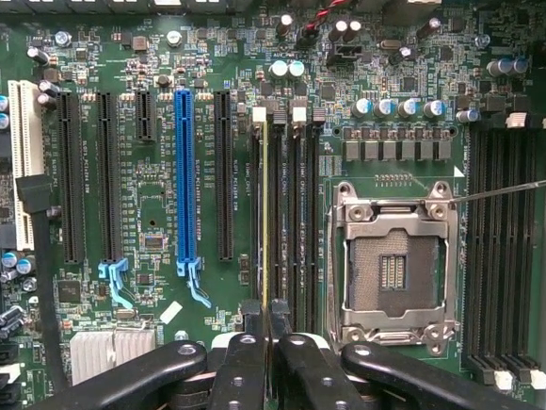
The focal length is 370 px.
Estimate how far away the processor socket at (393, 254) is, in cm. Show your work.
Real size ≈ 8.4 cm
Endpoints: (393, 199), (395, 344)
Size in the image = √((395 - 393)² + (344 - 199)²) = 145 px
Distance = focal length · real size / size in the image = 370 · 8.4 / 145 = 21.4 cm
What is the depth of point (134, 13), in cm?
19.7
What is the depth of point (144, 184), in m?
0.204
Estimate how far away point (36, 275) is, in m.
0.194
